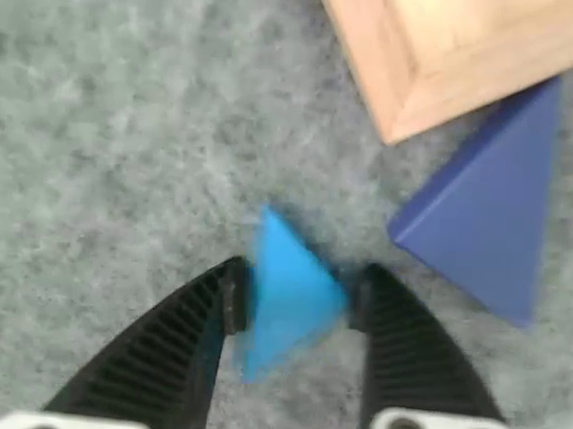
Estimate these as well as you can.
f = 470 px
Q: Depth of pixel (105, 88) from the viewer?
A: 3.8 inches
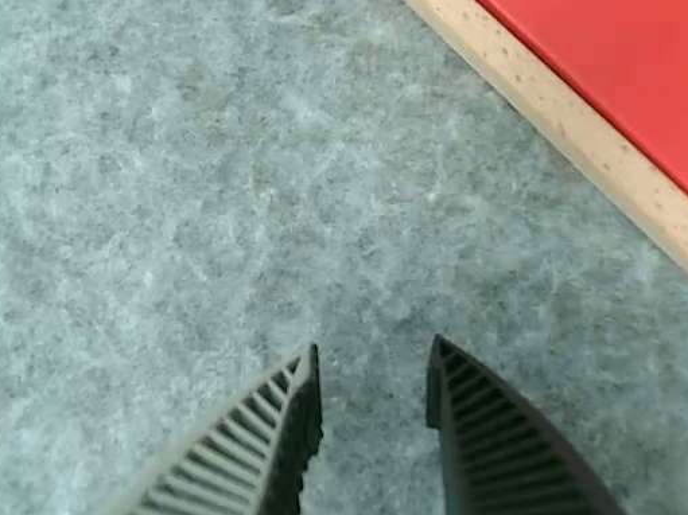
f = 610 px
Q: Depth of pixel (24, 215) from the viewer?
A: 7.3 inches
